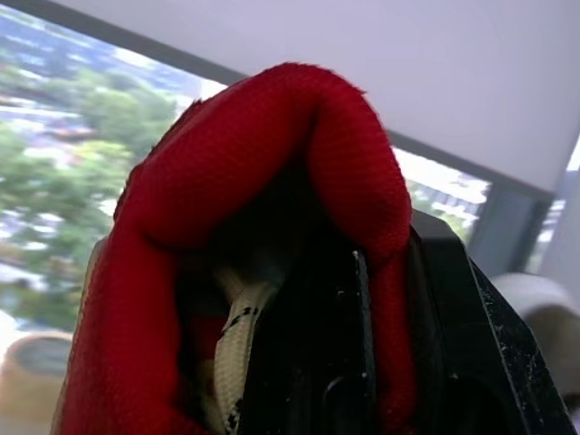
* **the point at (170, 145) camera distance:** 0.073 m
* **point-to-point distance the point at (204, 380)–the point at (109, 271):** 0.022 m
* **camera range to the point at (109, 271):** 0.075 m
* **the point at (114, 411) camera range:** 0.066 m
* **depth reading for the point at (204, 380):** 0.078 m
